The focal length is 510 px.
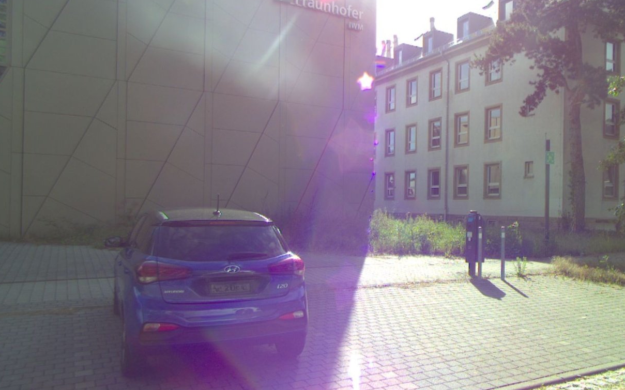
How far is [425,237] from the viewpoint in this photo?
1524 centimetres

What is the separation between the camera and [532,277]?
34.1 feet

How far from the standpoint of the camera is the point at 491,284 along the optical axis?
9.57m

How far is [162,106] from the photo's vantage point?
17775 millimetres

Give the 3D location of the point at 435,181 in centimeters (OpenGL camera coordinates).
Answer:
(893, 95, -3602)

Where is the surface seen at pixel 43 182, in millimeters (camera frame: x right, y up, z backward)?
(-8024, 371, -16386)

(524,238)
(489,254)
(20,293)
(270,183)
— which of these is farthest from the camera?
(270,183)

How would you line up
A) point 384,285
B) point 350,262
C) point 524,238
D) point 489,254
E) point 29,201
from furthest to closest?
point 29,201 → point 524,238 → point 489,254 → point 350,262 → point 384,285

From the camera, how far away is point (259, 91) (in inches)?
754

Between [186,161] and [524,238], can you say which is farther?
[186,161]

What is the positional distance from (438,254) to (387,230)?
2845 mm

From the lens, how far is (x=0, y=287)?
27.8 feet

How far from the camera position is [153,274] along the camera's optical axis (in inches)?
176

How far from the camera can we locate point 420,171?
123 feet

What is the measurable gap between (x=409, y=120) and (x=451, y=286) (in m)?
30.8

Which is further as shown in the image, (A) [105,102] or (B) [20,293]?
(A) [105,102]

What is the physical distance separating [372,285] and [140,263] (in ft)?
17.4

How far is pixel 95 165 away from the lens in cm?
1694

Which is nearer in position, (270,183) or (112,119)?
(112,119)

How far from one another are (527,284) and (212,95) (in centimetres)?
1276

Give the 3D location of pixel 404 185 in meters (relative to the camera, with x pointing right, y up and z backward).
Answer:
(7.26, 0.72, -39.43)

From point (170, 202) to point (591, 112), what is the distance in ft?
75.1

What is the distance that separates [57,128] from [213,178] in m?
4.88
